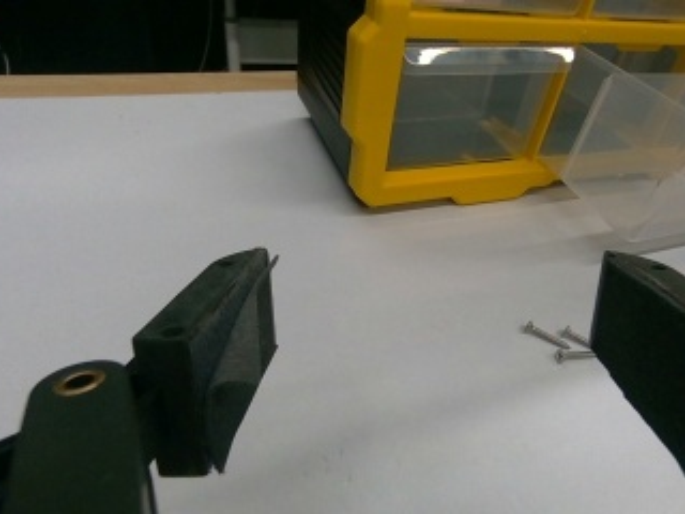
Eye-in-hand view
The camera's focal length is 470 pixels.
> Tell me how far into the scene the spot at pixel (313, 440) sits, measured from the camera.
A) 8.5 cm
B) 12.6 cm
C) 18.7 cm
C
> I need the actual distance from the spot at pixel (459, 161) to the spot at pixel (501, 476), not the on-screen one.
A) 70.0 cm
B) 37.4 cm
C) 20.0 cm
C
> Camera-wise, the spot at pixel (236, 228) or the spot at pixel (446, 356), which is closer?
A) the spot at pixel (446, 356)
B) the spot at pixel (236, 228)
A
